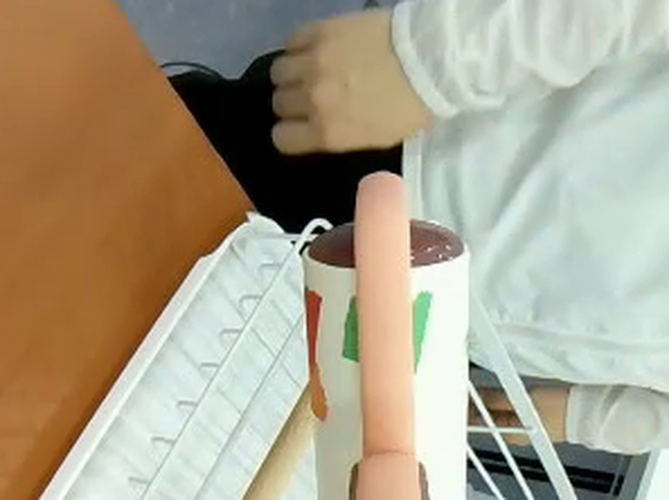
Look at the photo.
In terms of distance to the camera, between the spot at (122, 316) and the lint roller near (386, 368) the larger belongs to the spot at (122, 316).
